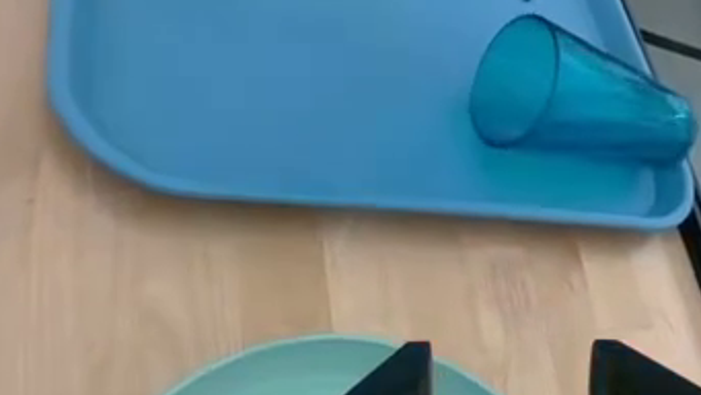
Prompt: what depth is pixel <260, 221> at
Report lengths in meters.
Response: 0.359 meters

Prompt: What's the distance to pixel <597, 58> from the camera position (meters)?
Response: 0.441 meters

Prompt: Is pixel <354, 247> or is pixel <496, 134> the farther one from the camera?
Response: pixel <496, 134>

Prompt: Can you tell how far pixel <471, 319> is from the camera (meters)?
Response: 0.373 meters

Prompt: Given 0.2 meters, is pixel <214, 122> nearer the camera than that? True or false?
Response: false

